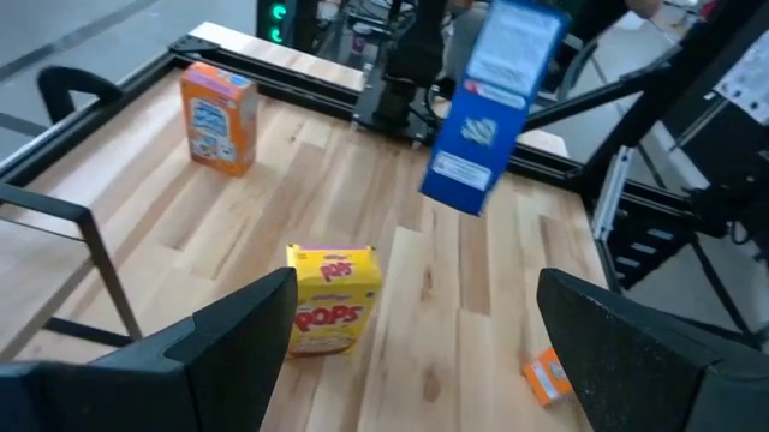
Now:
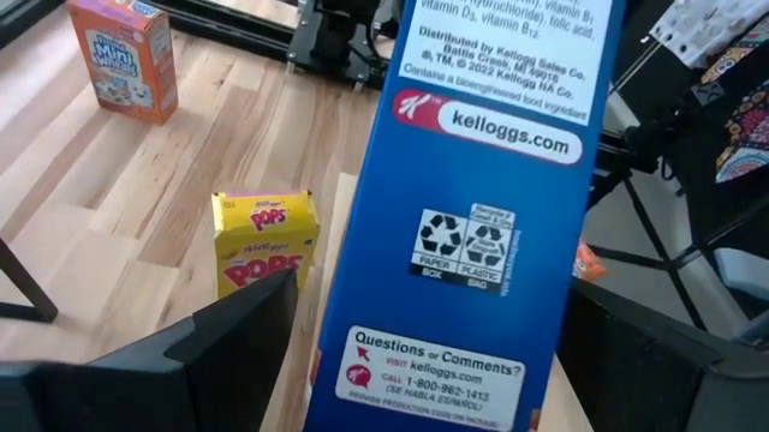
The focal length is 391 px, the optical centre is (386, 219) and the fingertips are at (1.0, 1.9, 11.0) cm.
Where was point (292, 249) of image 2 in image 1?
[354, 300]
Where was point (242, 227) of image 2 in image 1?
[311, 277]
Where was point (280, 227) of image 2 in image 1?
[346, 280]
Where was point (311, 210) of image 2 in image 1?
[375, 265]
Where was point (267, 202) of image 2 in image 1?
[335, 255]
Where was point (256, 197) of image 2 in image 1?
[326, 251]
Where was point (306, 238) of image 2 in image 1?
[368, 291]
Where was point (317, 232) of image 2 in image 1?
[378, 286]
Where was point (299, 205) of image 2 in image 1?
[364, 260]
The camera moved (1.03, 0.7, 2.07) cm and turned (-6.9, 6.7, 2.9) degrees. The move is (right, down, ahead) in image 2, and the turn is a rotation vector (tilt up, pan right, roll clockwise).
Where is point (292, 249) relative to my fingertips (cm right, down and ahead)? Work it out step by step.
Same point in image 1: (354, 300)
Lens distortion: small
Without the rotation = (354, 300) rotated by (6.9, -6.7, -2.9) degrees = (311, 255)
Shift in x = 311 - 292 = 19 px
Pixels from centre = 311 - 386 = -75 px
Depth = (focal length * move right - pixels from centre * move ahead) / shift = (391 * 1.03 - (-75) * 2.07) / 19 = (402.73 - (-155.25)) / 19 = 557.98 / 19 = 29.4 cm
Right of the camera = (x - centre x) * depth / focal length = (292 - 386) * 29.4 / 391 = -7.1 cm
Down from the camera = (y - centre y) * depth / focal length = (249 - 219) * 29.4 / 391 = 2.3 cm
Offset = (right, down, depth) - fingertips = (-7.1, 2.3, 29.4) - (1.0, 1.9, 11.0) = (-8.1, 0.4, 18.4) cm
Between the fingers? no
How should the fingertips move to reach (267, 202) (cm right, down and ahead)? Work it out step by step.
Same point in image 1: (335, 255)
Lens distortion: small
Without the rotation = (335, 255) rotated by (6.9, -6.7, -2.9) degrees = (289, 212)
Shift in x = 289 - 267 = 22 px
Pixels from centre = 289 - 386 = -97 px
Depth = (focal length * move right - pixels from centre * move ahead) / shift = (391 * 1.03 - (-97) * 2.07) / 22 = (402.73 - (-200.79)) / 22 = 603.52 / 22 = 27.4 cm
Right of the camera = (x - centre x) * depth / focal length = (267 - 386) * 27.4 / 391 = -8.3 cm
Down from the camera = (y - centre y) * depth / focal length = (202 - 219) * 27.4 / 391 = -1.2 cm
Offset = (right, down, depth) - fingertips = (-8.3, -1.2, 27.4) - (1.0, 1.9, 11.0) = (-9.3, -3.1, 16.4) cm
Between the fingers? no
